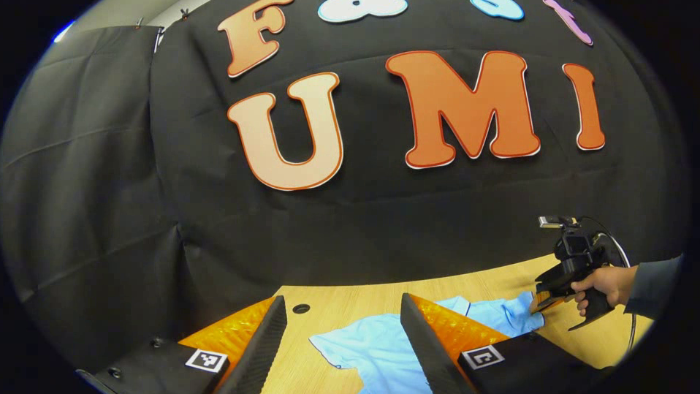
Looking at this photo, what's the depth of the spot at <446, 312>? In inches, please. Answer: Approx. 5 inches
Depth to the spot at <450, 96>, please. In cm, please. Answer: Approx. 46 centimetres
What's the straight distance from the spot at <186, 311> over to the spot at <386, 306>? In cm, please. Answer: Approx. 68 centimetres
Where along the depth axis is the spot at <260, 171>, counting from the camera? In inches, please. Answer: Approx. 25 inches
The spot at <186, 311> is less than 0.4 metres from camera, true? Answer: No
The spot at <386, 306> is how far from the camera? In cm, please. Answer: Approx. 57 centimetres
